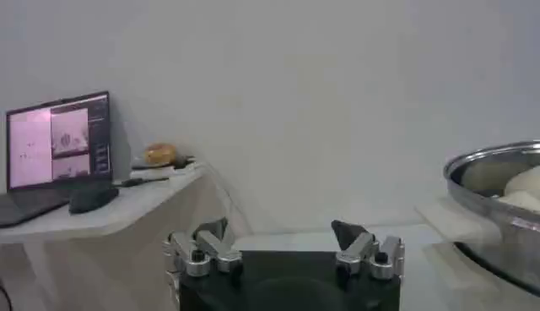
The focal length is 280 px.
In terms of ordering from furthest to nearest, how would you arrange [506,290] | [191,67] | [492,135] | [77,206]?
1. [191,67]
2. [492,135]
3. [77,206]
4. [506,290]

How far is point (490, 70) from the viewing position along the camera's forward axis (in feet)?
1.86

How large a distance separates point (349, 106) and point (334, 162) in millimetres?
139

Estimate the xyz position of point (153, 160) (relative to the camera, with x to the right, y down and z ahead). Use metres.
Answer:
(-0.287, 0.012, 0.697)

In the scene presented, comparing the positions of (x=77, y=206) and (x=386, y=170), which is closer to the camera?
(x=77, y=206)

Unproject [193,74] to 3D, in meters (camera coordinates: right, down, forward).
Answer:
(-0.197, -0.214, 0.733)

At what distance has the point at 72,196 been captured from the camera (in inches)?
21.72

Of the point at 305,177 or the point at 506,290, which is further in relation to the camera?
the point at 305,177

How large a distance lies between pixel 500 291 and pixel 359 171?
1.389ft

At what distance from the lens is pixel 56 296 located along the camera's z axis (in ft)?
3.29

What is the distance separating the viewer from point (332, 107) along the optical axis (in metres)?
0.67

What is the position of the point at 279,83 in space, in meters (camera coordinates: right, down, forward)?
(0.028, -0.179, 0.685)

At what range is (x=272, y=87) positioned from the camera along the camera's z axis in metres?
0.69

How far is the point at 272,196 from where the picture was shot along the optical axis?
2.431ft

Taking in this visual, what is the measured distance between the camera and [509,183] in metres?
0.38

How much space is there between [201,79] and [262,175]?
0.985 ft

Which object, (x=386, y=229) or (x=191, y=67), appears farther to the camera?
(x=191, y=67)

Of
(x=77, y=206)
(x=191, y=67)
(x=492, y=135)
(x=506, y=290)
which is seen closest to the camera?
(x=506, y=290)

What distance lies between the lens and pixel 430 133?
0.62m

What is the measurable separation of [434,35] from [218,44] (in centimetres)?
49.5

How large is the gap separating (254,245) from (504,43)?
2.302 feet

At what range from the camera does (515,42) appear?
0.55 meters

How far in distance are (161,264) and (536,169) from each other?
2.996ft
